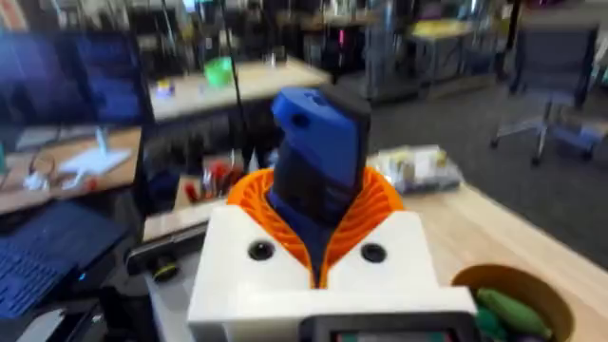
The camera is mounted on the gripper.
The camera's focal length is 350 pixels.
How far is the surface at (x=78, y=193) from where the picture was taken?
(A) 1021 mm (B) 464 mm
(A) 1021 mm
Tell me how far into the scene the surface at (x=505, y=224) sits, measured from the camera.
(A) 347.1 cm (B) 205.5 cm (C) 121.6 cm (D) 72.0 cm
(D) 72.0 cm
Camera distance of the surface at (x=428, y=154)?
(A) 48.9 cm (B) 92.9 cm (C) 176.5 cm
(B) 92.9 cm
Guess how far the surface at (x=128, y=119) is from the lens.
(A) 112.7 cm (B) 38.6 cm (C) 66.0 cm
(A) 112.7 cm
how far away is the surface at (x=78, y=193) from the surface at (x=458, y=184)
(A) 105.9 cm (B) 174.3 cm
(A) 105.9 cm
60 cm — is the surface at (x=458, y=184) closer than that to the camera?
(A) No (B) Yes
(A) No
